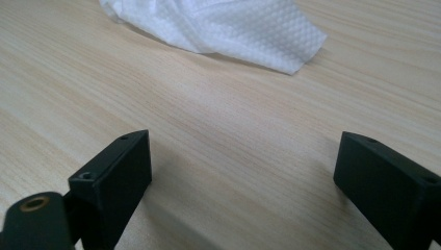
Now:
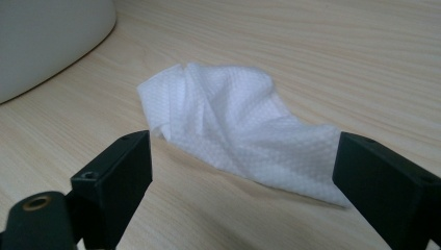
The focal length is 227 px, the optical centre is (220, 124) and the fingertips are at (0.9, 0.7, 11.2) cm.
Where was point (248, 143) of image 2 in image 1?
[200, 13]
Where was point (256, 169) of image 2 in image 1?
[207, 40]
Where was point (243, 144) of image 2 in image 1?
[196, 13]
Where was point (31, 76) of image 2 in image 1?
out of view
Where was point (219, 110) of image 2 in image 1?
out of view
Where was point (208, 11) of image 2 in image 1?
out of view
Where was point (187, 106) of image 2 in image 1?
out of view
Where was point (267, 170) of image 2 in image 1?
[218, 40]
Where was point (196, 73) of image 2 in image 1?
out of view
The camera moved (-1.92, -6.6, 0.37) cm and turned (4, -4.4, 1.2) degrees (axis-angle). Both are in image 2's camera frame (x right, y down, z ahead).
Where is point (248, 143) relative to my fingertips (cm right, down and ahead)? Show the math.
Same point in image 1: (200, 13)
Lens distortion: small
Corrected for the turn = (200, 13) rotated by (-4, 4.4, -1.2) degrees = (216, 33)
Parallax in y = 33 − 143 = -110 px
Pixels from centre = 33 − 124 = -91 px
Depth = (focal length × move down − pixels from centre × move ahead) ÷ parallax = (227 × (-6.6) − (-91) × 0.37) ÷ (-110) = (-1498.2 − (-33.67)) ÷ (-110) = -1464.53 ÷ (-110) = 13.3 cm
Right of the camera = (x − centre x) × depth ÷ focal length = (248 − 220) × 13.3 ÷ 227 = 1.6 cm
Down from the camera = (y − centre y) × depth ÷ focal length = (143 − 124) × 13.3 ÷ 227 = 1.1 cm
Offset = (right, down, depth) − fingertips = (1.6, 1.1, 13.3) − (0.9, 0.7, 11.2) = (0.7, 0.4, 2.1) cm
Between the fingers? no
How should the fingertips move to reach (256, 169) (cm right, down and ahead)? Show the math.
Same point in image 1: (207, 40)
Lens distortion: small
Corrected for the turn = (207, 40) rotated by (-4, 4.4, -1.2) degrees = (223, 58)
Parallax in y = 58 − 169 = -111 px
Pixels from centre = 58 − 124 = -66 px
Depth = (focal length × move down − pixels from centre × move ahead) ÷ parallax = (227 × (-6.6) − (-66) × 0.37) ÷ (-111) = (-1498.2 − (-24.42)) ÷ (-111) = -1473.78 ÷ (-111) = 13.3 cm
Right of the camera = (x − centre x) × depth ÷ focal length = (256 − 220) × 13.3 ÷ 227 = 2.1 cm
Down from the camera = (y − centre y) × depth ÷ focal length = (169 − 124) × 13.3 ÷ 227 = 2.6 cm
Offset = (right, down, depth) − fingertips = (2.1, 2.6, 13.3) − (0.9, 0.7, 11.2) = (1.2, 1.9, 2.1) cm
Between the fingers? no
